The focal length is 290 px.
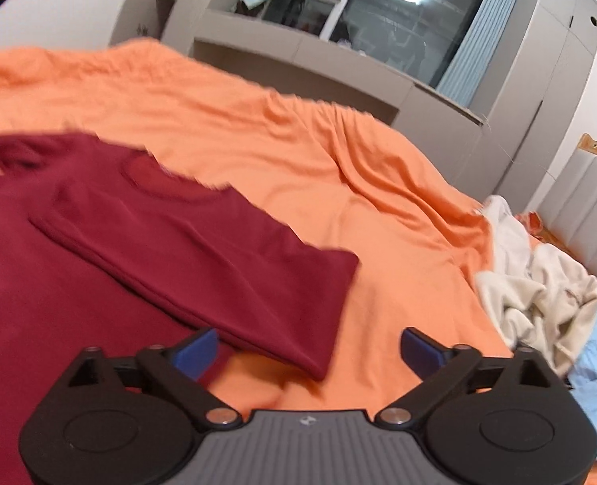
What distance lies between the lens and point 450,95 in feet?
5.554

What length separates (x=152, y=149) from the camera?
1.435ft

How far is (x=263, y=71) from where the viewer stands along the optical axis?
1637 mm

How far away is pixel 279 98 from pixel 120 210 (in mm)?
644

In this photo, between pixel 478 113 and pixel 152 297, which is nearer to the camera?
pixel 152 297

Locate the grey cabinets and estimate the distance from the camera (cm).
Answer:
(346, 73), 143.8 cm

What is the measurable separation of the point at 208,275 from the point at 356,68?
1.580 meters

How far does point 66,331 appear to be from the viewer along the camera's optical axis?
14.1cm

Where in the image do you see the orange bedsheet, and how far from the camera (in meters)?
[385, 228], 0.469 meters

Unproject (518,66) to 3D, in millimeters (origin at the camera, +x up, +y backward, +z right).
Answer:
(1070, -1137, 1270)

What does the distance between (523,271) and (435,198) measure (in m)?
0.263

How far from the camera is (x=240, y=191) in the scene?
1.388 ft

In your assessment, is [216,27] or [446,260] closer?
[446,260]

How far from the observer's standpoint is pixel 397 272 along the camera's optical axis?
1.109 feet

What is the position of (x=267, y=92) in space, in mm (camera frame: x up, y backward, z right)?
(454, -808, -96)

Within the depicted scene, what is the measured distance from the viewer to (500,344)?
28.4 centimetres

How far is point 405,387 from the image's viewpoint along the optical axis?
0.226 metres

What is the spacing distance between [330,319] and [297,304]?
3.2cm

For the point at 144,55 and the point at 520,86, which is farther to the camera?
the point at 520,86
